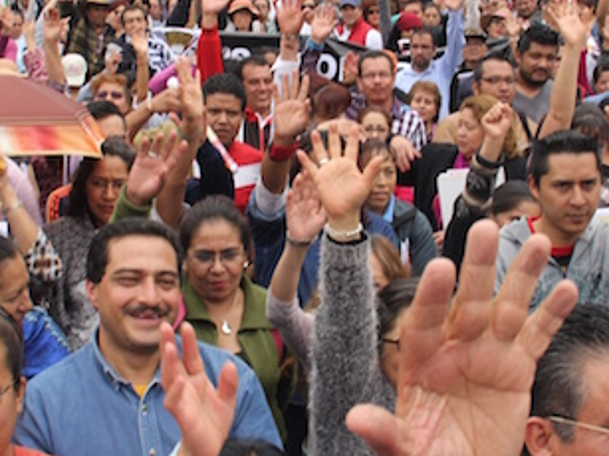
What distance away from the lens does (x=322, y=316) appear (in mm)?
3011

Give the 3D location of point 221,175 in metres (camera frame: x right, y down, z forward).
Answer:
(-0.36, -0.23, 5.25)

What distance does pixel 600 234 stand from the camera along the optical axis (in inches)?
157

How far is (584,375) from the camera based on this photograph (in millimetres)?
2375

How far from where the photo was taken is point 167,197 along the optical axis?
14.6 feet

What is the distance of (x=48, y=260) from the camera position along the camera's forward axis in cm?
425

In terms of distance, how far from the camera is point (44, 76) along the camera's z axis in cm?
796

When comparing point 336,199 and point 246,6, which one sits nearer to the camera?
point 336,199

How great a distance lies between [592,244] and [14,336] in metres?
2.03

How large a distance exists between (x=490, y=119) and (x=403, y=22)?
590cm

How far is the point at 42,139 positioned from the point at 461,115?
2406 millimetres

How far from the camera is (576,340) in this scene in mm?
2428

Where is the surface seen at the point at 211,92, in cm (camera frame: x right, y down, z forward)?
(-45, -66, 587)

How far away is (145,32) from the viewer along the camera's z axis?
857 centimetres

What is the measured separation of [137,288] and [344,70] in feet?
15.1

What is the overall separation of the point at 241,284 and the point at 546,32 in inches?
145

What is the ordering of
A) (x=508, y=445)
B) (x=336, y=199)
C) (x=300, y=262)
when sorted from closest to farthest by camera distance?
(x=508, y=445)
(x=336, y=199)
(x=300, y=262)

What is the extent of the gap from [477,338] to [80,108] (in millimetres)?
3333

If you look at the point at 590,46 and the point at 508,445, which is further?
the point at 590,46

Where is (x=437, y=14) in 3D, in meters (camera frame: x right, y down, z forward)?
(1.25, -2.01, 11.34)

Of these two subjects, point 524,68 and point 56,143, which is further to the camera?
point 524,68

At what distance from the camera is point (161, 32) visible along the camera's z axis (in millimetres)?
8572

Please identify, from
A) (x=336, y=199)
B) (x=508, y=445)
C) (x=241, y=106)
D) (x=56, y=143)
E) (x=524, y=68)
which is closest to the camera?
(x=508, y=445)
